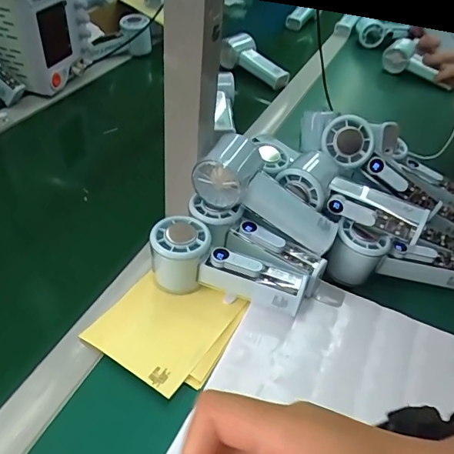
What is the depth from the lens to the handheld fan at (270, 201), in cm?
44.9
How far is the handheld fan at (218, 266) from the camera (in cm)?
42.2
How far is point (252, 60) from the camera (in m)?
0.818
